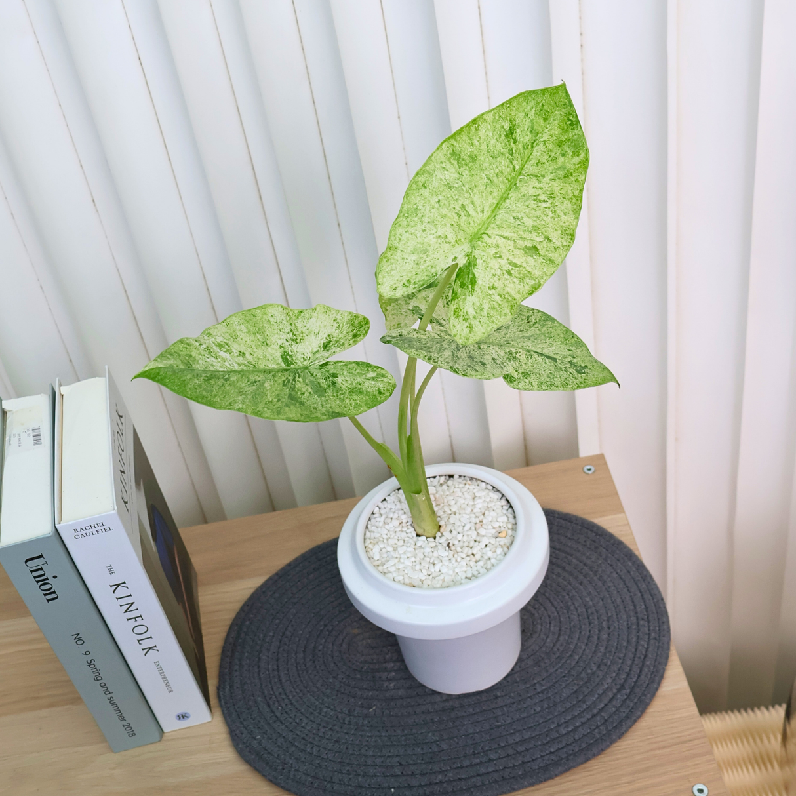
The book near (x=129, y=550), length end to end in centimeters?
28.2
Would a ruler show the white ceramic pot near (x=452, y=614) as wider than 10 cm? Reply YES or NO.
YES
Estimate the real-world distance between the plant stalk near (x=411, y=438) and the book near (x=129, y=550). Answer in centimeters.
22.9
